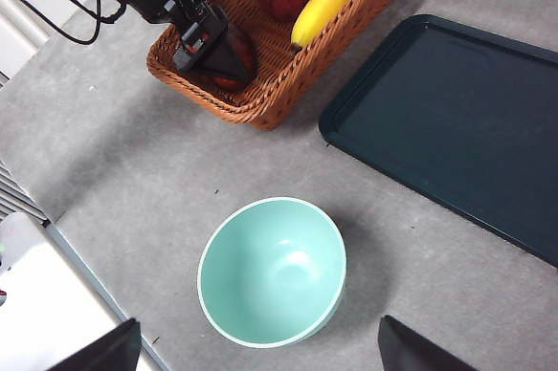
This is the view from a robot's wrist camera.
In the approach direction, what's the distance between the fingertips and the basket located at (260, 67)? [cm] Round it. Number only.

41

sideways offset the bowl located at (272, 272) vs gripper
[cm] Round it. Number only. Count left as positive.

-1

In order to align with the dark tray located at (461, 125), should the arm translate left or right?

right

